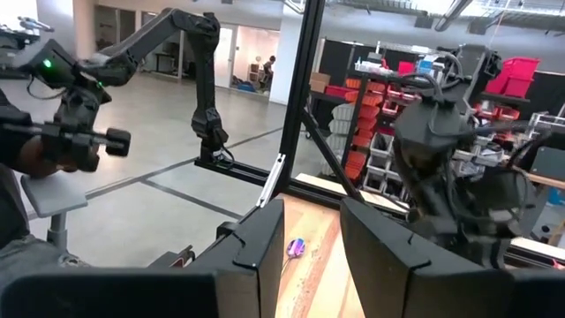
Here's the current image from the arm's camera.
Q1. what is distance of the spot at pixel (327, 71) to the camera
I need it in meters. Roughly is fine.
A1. Roughly 3.67 meters

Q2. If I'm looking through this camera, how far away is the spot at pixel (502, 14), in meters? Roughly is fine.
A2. Roughly 3.64 meters

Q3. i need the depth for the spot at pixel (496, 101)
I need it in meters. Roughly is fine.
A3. Roughly 1.78 meters

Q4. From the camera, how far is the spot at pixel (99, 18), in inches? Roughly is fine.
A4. Roughly 181 inches

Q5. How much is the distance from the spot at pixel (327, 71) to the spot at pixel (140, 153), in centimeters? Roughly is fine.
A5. Roughly 241 centimeters

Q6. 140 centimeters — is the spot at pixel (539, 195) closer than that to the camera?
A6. No

